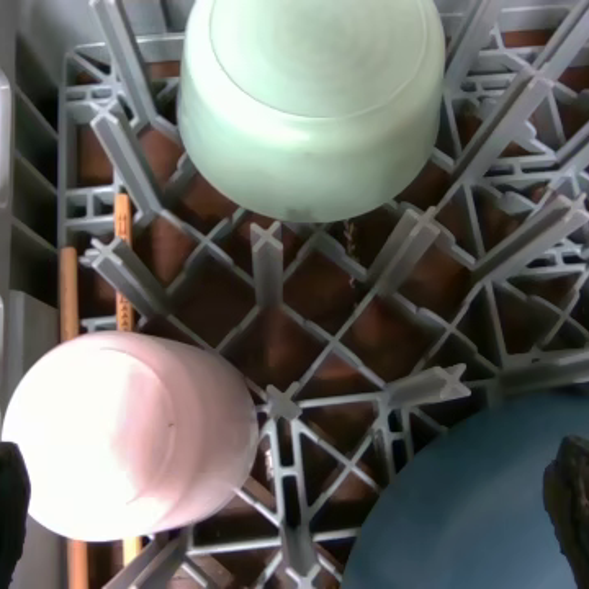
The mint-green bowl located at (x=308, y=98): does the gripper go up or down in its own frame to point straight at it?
up
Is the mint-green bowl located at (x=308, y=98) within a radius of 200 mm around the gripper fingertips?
yes
